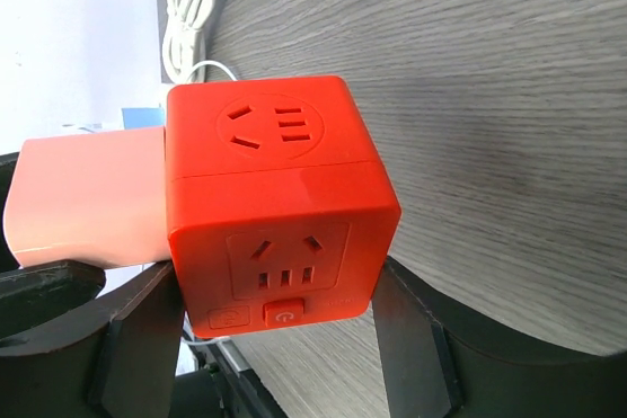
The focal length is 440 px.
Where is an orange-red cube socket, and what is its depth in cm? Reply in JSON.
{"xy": [263, 184], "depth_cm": 11.0}
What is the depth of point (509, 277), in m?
0.144
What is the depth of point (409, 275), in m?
0.123
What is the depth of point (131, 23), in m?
0.589
